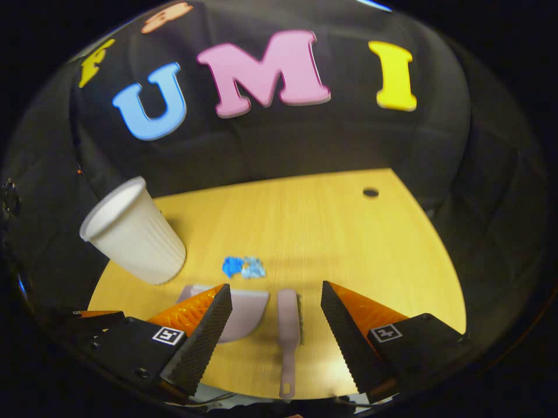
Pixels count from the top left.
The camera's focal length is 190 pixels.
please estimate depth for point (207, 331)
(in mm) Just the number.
78

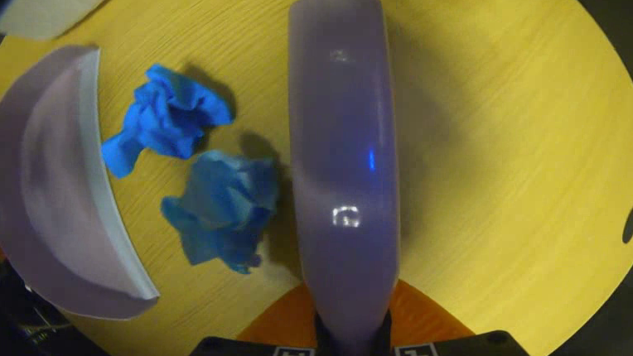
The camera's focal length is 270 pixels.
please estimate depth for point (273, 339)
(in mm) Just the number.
80

